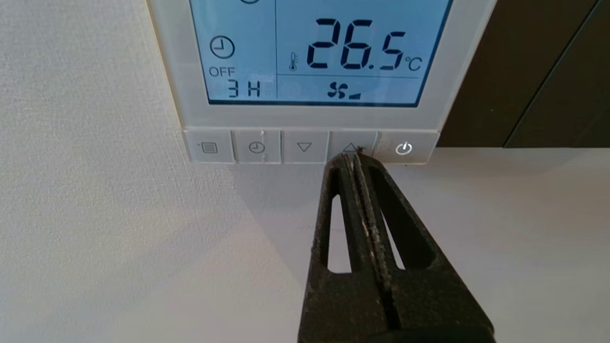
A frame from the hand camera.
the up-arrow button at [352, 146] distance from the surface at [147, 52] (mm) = 73
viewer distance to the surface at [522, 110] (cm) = 11.9
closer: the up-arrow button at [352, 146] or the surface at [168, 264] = up-arrow button at [352, 146]
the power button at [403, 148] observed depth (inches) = 4.6
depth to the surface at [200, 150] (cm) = 11.4
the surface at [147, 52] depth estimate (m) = 0.111
